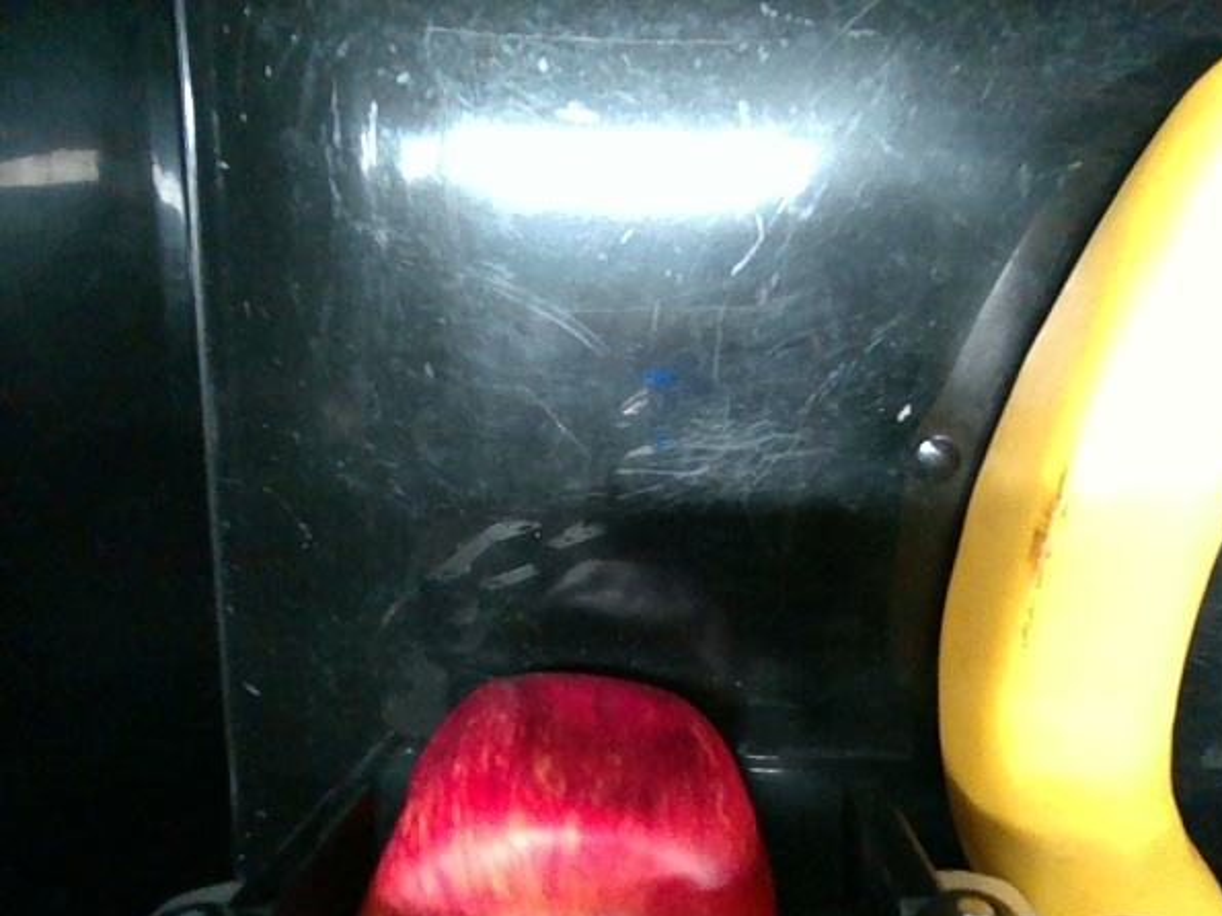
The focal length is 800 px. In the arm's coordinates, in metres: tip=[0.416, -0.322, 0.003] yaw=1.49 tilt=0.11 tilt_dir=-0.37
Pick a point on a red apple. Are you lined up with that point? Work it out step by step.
Red apple: pixel (563, 802)
Going straight down, the gripper lands at: (617, 782)
Error right in the picture ≈ -0.003 m
Error up in the picture ≈ 0.028 m (measured parallel to the ground, though from here the point appears below the landing spot)
Picture right, in the arm's axes = (cos(yaw), sin(yaw)) = (cos(1.49), sin(1.49)) = (0.081, 0.997)
Picture up, in the arm's axes = (-sin(yaw), cos(yaw)) = (-0.997, 0.081)
Move = error right · picture right + error up · picture up = -0.003 · (0.081, 0.997) + 0.028 · (-0.997, 0.081) = (-0.028, -0.001) m
Target = tip + move = (0.416, -0.322) + (-0.028, -0.001) = (0.388, -0.323) m
Length of the move = √((-0.028)² + (-0.001)²) = 0.028 m
Lined up (within 0.02 m)? 0.028 ≥ 0.02, so no
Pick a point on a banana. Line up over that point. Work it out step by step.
Banana: pixel (1112, 537)
Going straight down, the gripper lands at: (617, 782)
Error right in the picture ≈ 0.083 m
Error up in the picture ≈ 0.062 m
Picture right, in the arm's axes = (cos(yaw), sin(yaw)) = (cos(1.49), sin(1.49)) = (0.081, 0.997)
Picture up, in the arm's axes = (-sin(yaw), cos(yaw)) = (-0.997, 0.081)
Move = error right · picture right + error up · picture up = 0.083 · (0.081, 0.997) + 0.062 · (-0.997, 0.081) = (-0.055, 0.088) m
Target = tip + move = (0.416, -0.322) + (-0.055, 0.088) = (0.361, -0.234) m
Length of the move = √((-0.055)² + 0.088²) = 0.104 m
Lined up before moving (within 0.02 m)? 0.104 ≥ 0.02, so no
